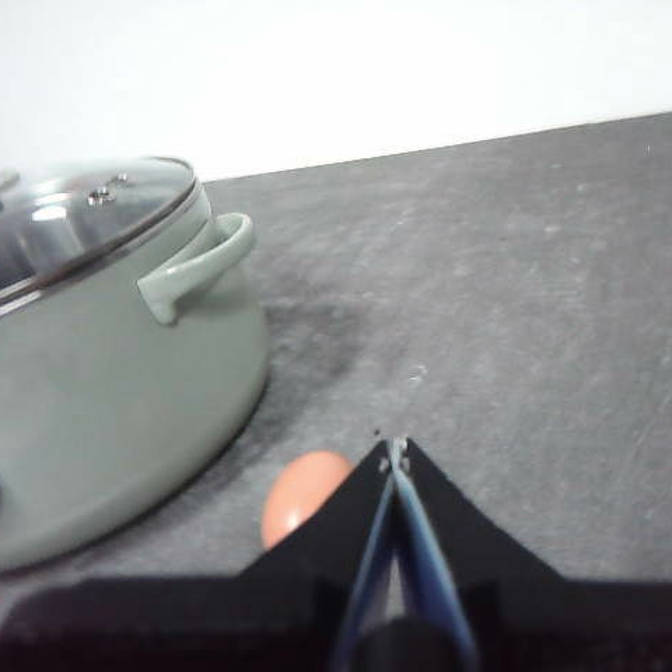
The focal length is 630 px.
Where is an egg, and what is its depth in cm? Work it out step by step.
Position in the image: (311, 476)
Endpoints: (261, 533), (334, 452)
Apparent size = sqrt((334 - 261)^2 + (533 - 452)^2) = 109 px
Physical size ≈ 4.7 cm
Depth = focal length * physical size / apparent size = 630 * 4.7 / 109 = 27.2 cm
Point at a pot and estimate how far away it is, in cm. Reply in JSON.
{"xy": [102, 343], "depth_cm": 28.0}
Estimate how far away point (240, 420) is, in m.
0.35
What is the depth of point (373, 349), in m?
0.42
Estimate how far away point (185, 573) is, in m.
0.30
